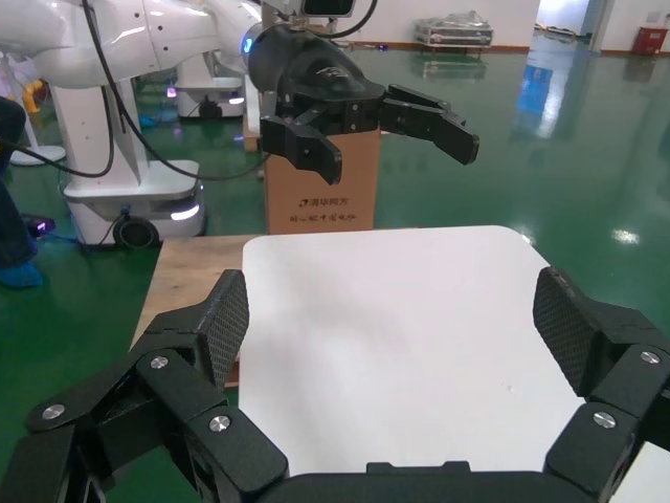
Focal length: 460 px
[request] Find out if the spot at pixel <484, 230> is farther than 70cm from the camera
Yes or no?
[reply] Yes
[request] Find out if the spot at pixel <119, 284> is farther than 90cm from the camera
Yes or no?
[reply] Yes
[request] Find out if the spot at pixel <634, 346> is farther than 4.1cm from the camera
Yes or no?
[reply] Yes
